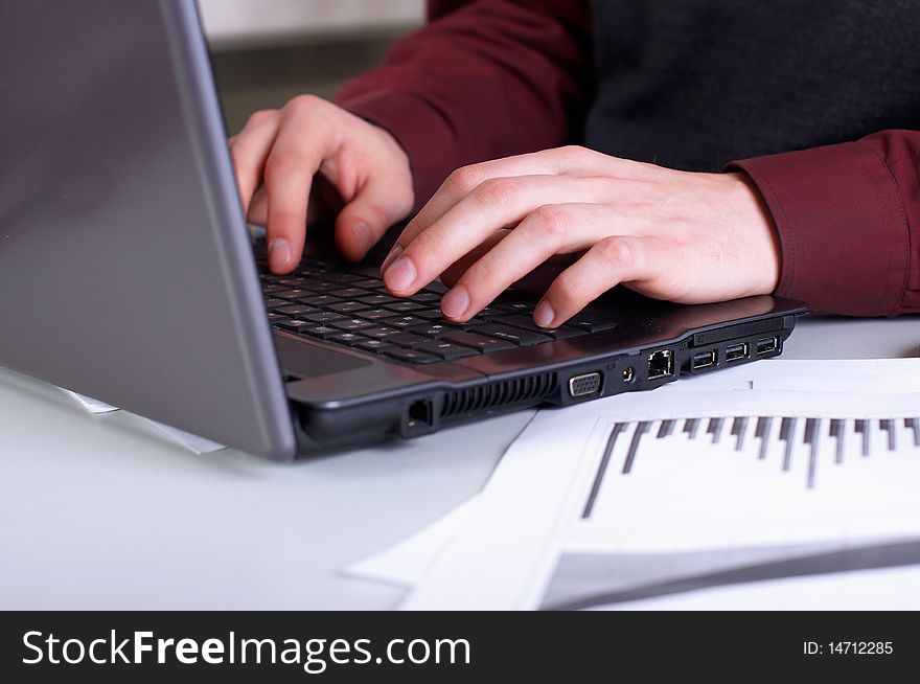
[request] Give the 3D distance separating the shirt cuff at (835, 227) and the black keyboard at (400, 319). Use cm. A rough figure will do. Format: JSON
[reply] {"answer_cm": 24}
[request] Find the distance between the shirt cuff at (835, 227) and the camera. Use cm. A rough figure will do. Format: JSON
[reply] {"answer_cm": 85}
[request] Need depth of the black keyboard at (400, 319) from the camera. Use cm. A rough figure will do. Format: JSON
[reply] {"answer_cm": 77}
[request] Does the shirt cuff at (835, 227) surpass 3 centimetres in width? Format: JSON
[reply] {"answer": true}
